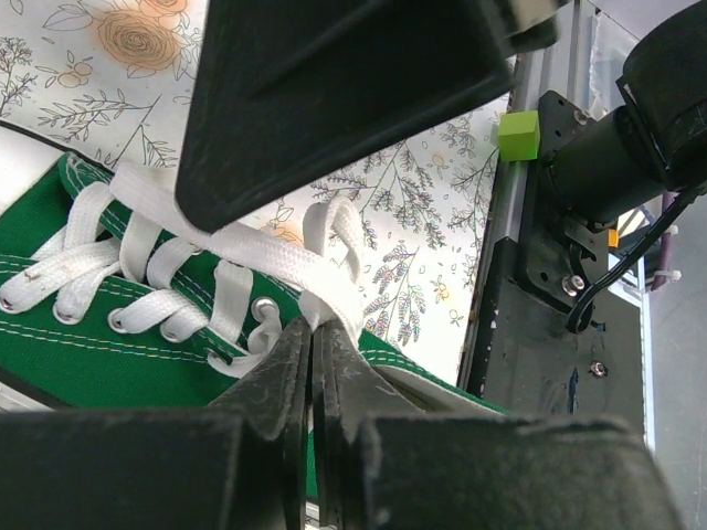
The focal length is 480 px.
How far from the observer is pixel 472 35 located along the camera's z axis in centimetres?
8.7

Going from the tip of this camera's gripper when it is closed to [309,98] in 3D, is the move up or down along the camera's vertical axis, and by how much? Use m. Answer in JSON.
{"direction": "up", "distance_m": 0.056}

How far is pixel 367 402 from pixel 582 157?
0.297m

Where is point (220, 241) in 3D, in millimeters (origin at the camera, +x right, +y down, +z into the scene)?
(-37, -7, 130)

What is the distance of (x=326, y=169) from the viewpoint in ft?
0.341

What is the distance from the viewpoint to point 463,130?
0.350 metres

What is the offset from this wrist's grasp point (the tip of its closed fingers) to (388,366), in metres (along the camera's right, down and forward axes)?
(0.024, 0.017, 0.030)

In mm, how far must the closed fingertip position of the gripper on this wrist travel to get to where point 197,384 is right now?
51

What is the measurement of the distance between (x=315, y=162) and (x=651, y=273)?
1.187 ft

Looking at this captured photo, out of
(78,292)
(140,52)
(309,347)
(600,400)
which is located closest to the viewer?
(309,347)

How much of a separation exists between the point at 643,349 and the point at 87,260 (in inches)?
13.56

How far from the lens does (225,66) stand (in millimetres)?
101

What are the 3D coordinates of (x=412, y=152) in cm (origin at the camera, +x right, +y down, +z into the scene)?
(3.8, -7.3, 31.5)

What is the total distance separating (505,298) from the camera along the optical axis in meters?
0.295

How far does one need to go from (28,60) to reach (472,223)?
0.861ft

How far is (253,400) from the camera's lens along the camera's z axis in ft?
0.264

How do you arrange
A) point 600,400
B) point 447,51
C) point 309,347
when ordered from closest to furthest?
1. point 447,51
2. point 309,347
3. point 600,400

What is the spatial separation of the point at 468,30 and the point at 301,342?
0.075 metres

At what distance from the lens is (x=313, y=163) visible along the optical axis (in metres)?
0.104

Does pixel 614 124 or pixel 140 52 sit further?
pixel 614 124

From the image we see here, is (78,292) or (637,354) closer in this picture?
(78,292)

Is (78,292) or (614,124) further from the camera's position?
(614,124)

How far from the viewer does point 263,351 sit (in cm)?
15.2

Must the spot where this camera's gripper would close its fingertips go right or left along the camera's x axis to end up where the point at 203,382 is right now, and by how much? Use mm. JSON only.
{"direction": "left", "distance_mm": 41}

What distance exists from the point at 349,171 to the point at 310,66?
0.608ft

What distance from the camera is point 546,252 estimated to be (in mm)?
319

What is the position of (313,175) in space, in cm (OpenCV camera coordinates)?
(-0.9, -2.0, 10.5)
